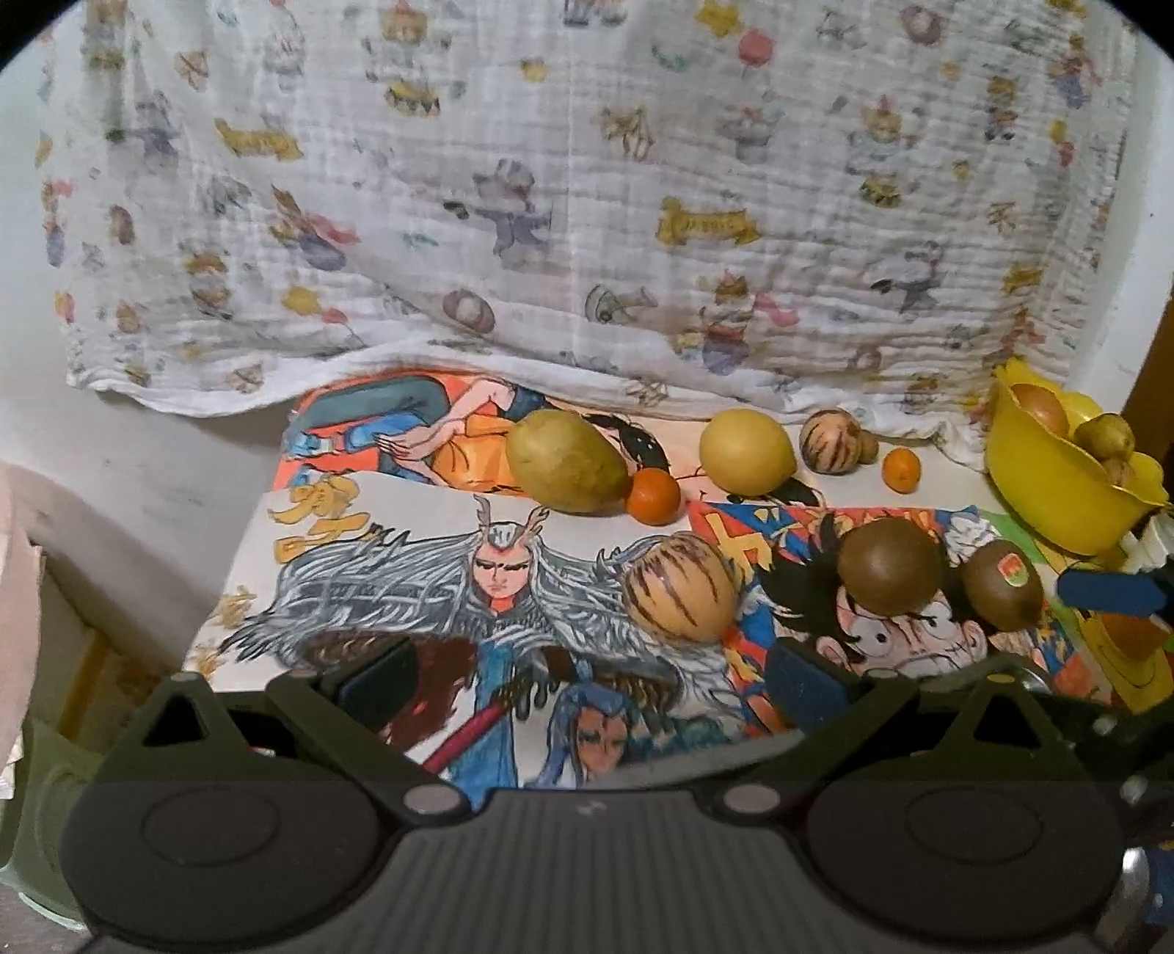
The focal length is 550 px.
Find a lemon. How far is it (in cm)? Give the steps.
Position in the image: (747, 452)
Edge pixels: (732, 409), (759, 496)
Size in the image = sqrt((759 - 732)^2 + (496 - 409)^2) = 91 px
True size ≈ 5.8 cm
Distance from the camera = focal length * true size / size in the image = 550 * 5.8 / 91 = 35.1 cm
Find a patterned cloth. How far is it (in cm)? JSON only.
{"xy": [588, 184], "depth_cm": 28.8}
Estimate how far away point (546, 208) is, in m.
0.297
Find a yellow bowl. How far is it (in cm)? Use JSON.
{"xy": [1057, 492], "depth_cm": 31.7}
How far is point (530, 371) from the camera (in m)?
0.369
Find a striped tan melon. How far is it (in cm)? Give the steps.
Position in the image: (679, 588)
Edge pixels: (638, 558), (731, 625)
Size in the image = sqrt((731 - 638)^2 + (625 - 558)^2) = 115 px
True size ≈ 5.2 cm
Distance from the camera = focal length * true size / size in the image = 550 * 5.2 / 115 = 24.9 cm
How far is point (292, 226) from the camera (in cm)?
30.0
